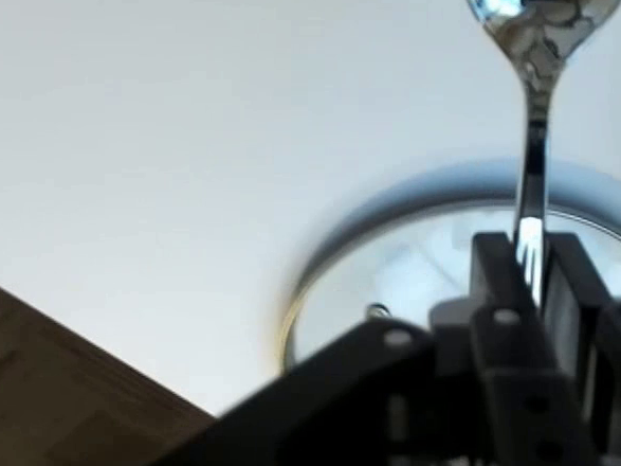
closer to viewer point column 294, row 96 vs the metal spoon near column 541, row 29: metal spoon near column 541, row 29
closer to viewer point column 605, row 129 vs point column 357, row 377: point column 357, row 377
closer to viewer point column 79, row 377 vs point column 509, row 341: point column 509, row 341
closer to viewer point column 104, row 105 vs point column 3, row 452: point column 104, row 105
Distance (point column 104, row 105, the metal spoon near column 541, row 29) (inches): 6
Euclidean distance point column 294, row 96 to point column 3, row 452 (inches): 54
